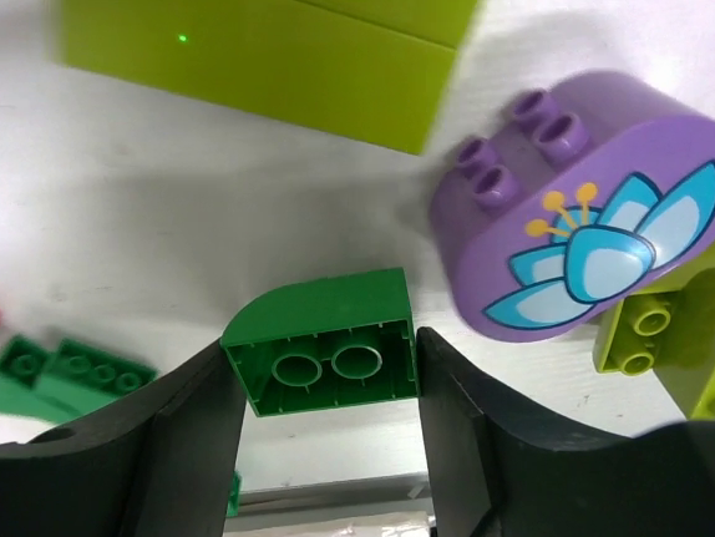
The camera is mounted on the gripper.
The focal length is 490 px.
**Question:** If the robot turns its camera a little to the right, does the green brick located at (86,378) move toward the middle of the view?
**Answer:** no

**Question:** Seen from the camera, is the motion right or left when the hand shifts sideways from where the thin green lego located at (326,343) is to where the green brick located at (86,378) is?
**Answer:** left

